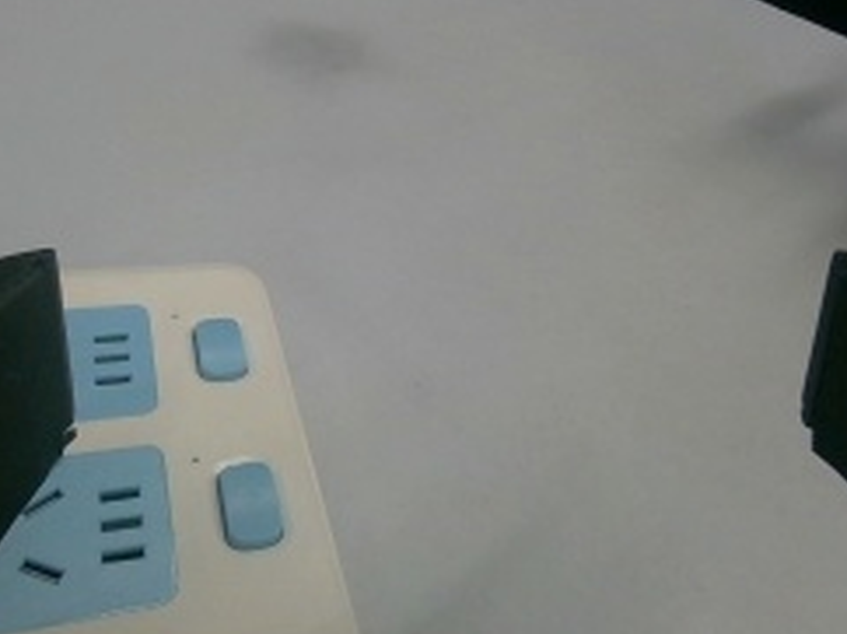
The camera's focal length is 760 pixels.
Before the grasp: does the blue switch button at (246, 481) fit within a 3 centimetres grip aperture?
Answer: yes
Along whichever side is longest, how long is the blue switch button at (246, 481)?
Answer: around 1.8 centimetres
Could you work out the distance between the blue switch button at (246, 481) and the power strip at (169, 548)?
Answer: around 2.0 centimetres
